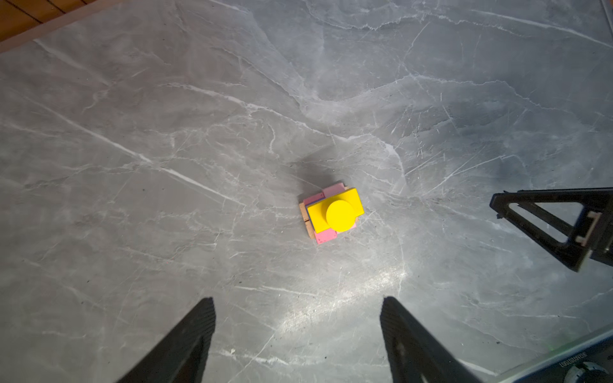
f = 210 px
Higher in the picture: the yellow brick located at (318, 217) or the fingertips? the yellow brick located at (318, 217)
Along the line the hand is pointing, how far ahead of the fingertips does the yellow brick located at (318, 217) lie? approx. 5.7 inches
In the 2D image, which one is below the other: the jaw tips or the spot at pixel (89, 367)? the spot at pixel (89, 367)
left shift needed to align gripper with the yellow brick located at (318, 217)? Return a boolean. false
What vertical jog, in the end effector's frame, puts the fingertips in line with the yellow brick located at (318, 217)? 2.0 inches down
